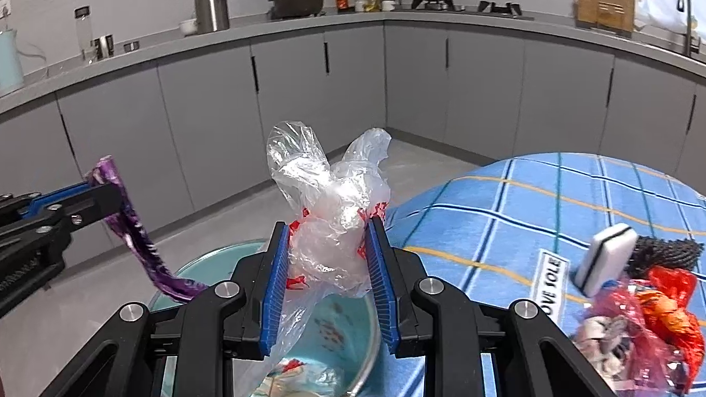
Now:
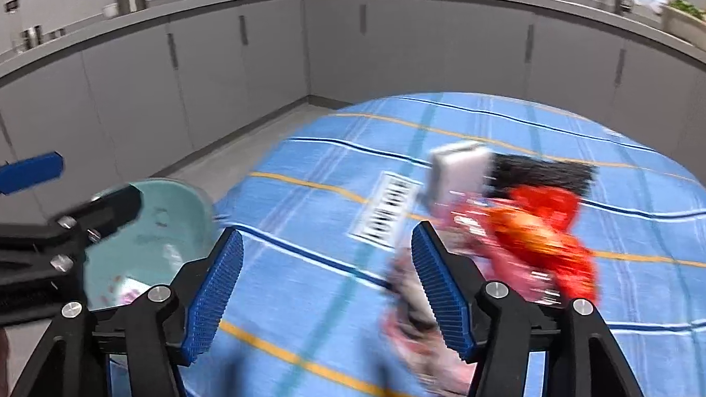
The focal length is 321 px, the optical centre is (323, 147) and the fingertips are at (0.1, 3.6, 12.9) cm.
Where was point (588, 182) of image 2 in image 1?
[697, 257]
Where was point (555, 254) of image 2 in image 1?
[684, 333]
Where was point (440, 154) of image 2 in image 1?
[603, 241]
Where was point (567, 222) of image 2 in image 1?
[686, 300]
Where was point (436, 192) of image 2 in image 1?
[591, 273]
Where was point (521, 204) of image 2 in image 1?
[656, 284]
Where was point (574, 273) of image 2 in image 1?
[694, 346]
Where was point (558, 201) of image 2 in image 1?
[684, 282]
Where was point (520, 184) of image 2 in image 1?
[656, 265]
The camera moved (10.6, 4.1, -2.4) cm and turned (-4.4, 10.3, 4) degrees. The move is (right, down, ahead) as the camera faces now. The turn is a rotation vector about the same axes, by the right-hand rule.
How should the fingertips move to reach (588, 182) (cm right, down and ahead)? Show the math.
Same point in image 1: (697, 257)
Lens distortion: too large to triangulate
Depth ≈ 22.3 cm
Right of the camera ≈ 25.0 cm
Down from the camera ≈ 3.3 cm
Offset = (right, down, depth) - fingertips = (25.0, 3.3, 22.3) - (0.1, 3.6, 12.9) = (24.9, -0.3, 9.4) cm
Would closing now pinch that exact spot? no
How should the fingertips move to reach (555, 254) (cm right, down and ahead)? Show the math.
Same point in image 1: (684, 333)
Lens distortion: too large to triangulate
Depth ≈ 15.5 cm
Right of the camera ≈ 14.7 cm
Down from the camera ≈ 6.8 cm
Offset = (right, down, depth) - fingertips = (14.7, 6.8, 15.5) - (0.1, 3.6, 12.9) = (14.6, 3.2, 2.6) cm
Would closing now pinch that exact spot? no
